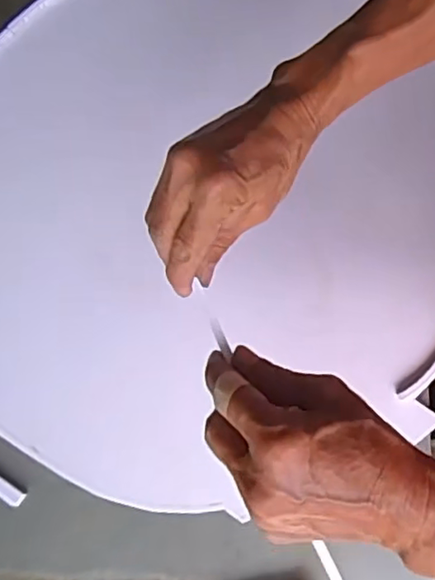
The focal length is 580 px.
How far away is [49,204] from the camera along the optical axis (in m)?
0.643

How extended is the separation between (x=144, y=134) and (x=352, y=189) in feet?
0.842

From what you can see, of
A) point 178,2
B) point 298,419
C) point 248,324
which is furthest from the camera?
point 178,2

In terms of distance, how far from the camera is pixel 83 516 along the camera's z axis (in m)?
0.558

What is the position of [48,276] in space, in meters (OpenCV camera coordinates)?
(-0.171, -0.022, 0.636)

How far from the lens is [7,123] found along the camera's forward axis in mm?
616

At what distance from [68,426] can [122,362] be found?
3.09 inches

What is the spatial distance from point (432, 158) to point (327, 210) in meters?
0.120

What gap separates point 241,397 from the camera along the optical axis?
339 millimetres

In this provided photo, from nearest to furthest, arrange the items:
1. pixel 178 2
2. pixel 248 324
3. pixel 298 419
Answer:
pixel 298 419 < pixel 248 324 < pixel 178 2

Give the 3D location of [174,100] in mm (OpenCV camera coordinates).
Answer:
(-50, -226, 656)

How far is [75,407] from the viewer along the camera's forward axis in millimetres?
595

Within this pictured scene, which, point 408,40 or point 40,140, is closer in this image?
point 408,40

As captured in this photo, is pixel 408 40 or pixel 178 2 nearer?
pixel 408 40

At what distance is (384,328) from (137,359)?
25.6 centimetres

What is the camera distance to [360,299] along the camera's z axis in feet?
1.782

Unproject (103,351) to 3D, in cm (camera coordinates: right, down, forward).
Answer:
(-11.1, 5.3, 63.2)

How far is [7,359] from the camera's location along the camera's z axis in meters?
0.598

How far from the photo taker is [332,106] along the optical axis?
0.345m

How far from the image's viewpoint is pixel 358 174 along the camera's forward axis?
54.8cm

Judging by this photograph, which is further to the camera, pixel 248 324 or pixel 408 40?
pixel 248 324

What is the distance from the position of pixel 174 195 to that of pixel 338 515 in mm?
194

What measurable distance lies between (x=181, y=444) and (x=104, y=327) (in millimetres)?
143
